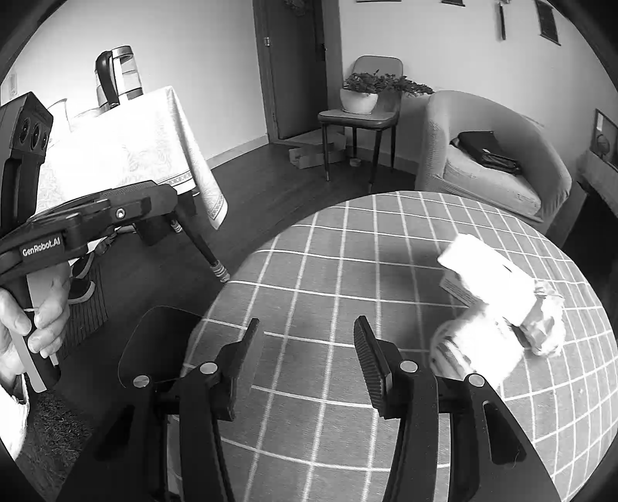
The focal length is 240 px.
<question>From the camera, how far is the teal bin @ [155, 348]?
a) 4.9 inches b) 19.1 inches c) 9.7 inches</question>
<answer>b)</answer>
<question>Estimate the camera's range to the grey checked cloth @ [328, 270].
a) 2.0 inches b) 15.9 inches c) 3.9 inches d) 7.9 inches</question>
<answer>d)</answer>
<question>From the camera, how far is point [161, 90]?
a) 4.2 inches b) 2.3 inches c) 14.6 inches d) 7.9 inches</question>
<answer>c)</answer>
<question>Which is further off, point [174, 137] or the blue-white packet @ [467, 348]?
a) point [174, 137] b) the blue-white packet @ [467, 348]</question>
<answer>a)</answer>
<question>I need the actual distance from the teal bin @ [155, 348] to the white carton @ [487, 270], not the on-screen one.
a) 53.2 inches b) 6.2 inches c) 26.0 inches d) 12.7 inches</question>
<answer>c)</answer>
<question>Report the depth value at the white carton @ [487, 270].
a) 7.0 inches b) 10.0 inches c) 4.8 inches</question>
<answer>c)</answer>
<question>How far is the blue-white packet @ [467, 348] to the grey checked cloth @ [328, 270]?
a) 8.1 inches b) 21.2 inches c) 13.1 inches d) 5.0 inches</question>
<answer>d)</answer>
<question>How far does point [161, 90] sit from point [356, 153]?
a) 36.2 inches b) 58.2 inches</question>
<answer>b)</answer>
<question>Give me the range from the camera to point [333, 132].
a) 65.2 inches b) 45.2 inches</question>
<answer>a)</answer>
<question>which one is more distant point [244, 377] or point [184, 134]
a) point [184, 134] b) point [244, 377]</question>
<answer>a)</answer>
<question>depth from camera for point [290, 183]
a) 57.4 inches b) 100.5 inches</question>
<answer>a)</answer>
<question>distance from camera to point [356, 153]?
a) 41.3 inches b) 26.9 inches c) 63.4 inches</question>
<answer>c)</answer>
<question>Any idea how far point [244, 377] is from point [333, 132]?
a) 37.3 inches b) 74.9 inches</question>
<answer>b)</answer>
